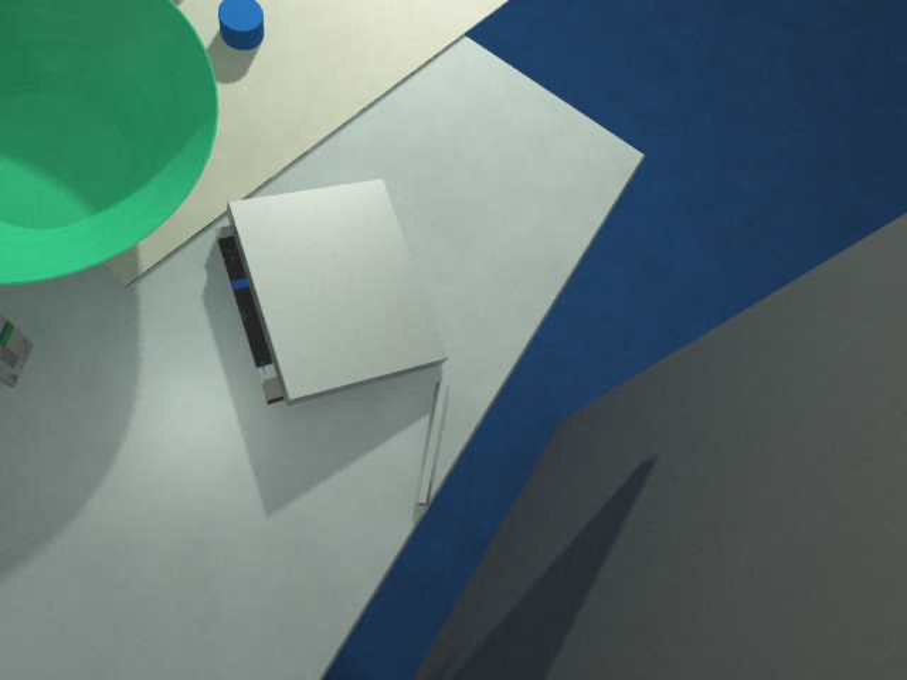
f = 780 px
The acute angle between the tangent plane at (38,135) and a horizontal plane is 0°.
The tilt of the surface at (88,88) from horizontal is 45°.
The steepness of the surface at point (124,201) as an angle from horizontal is 45°.
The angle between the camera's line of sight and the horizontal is 69°.
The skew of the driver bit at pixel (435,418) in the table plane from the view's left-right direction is 80°.
